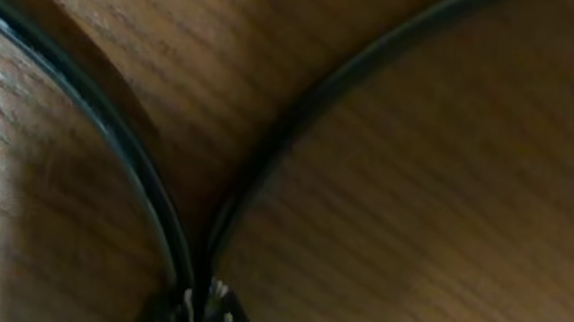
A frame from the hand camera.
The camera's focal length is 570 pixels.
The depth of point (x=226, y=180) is 93 mm.
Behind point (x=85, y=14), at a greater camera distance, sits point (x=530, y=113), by 31 mm.
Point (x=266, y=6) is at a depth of 88 mm.
